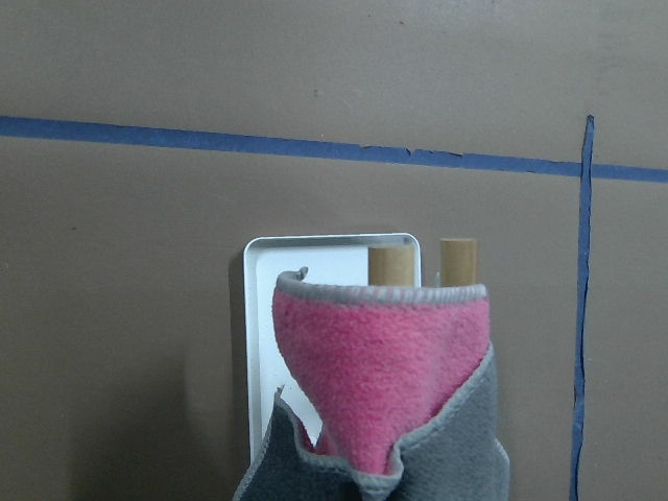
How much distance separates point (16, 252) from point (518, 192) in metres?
0.298

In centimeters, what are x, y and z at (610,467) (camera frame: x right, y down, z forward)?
(20.1, 15.6, 35.3)

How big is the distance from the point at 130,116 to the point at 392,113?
15.0cm

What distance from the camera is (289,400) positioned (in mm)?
284

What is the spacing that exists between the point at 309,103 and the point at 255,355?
0.491 feet

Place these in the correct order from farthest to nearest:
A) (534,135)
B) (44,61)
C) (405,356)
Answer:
(534,135)
(44,61)
(405,356)

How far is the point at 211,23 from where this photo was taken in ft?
0.879

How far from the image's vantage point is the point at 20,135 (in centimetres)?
24.4

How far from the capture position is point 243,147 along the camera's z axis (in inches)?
10.82

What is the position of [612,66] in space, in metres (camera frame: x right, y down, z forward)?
(0.197, -0.133, 0.342)

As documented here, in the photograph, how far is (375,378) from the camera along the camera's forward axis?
12.9 centimetres

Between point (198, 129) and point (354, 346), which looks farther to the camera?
point (198, 129)

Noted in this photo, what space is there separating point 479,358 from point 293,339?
55mm

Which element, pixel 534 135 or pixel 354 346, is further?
pixel 534 135

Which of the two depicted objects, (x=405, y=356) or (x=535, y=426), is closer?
(x=405, y=356)

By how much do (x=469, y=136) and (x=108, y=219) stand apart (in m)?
0.222

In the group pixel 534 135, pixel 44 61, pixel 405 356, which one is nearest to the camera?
pixel 405 356

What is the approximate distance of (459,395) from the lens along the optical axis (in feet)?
0.451

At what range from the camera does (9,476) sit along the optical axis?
0.247 metres

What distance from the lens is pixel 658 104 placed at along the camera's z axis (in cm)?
35.5

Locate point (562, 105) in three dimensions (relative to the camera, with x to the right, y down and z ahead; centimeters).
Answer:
(15.6, -10.1, 33.2)

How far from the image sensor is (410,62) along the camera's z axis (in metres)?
0.301

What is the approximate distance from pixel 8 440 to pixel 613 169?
409mm
